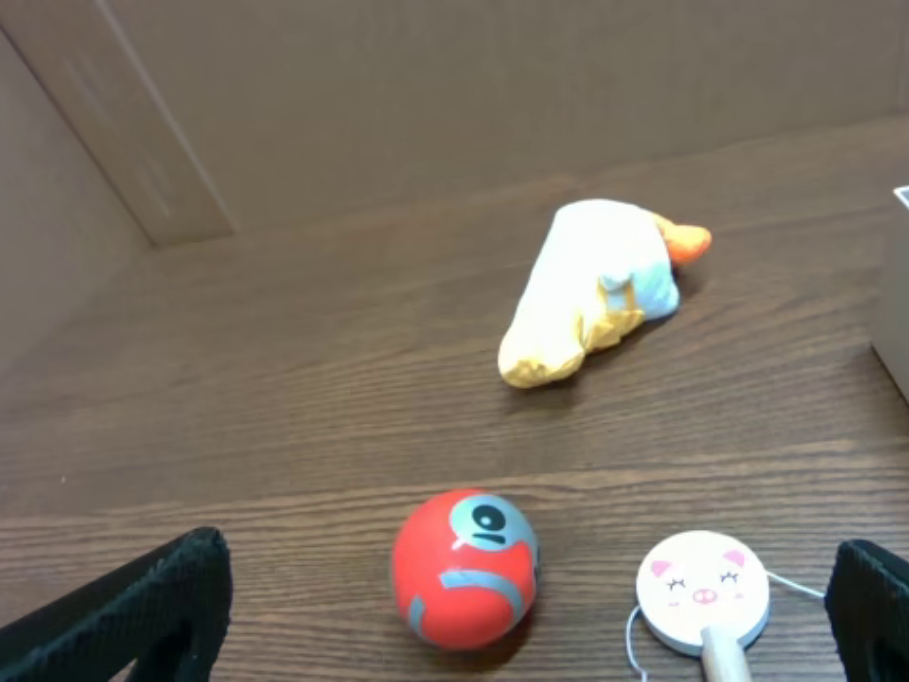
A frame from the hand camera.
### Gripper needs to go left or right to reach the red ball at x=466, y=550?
Left.

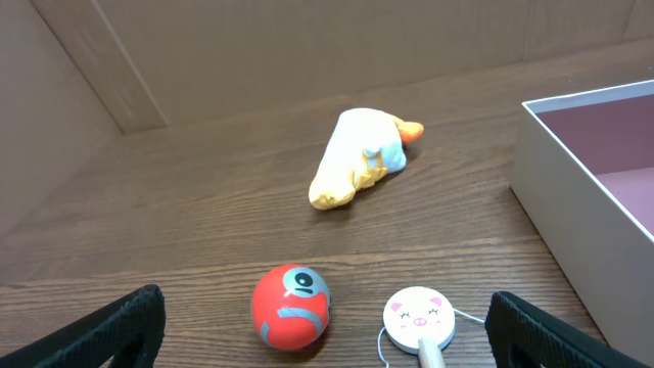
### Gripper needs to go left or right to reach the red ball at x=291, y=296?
Left.

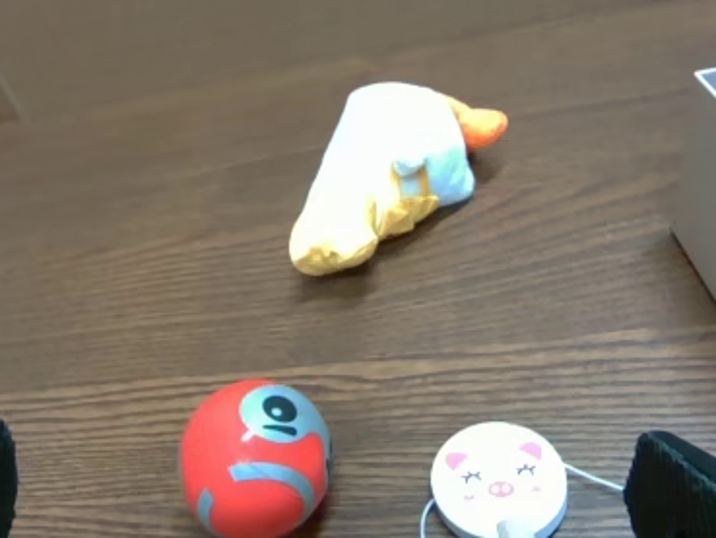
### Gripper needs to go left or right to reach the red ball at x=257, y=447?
Left.

